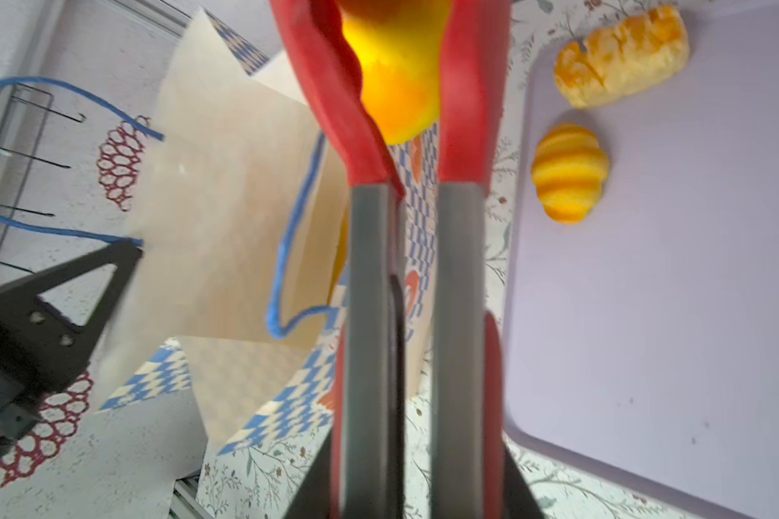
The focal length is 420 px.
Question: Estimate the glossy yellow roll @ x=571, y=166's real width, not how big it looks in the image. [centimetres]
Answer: 6.5 cm

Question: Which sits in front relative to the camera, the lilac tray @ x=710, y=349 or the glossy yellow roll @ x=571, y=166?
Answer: The lilac tray

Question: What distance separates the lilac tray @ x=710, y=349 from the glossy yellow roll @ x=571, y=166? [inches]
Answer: 6.7 in

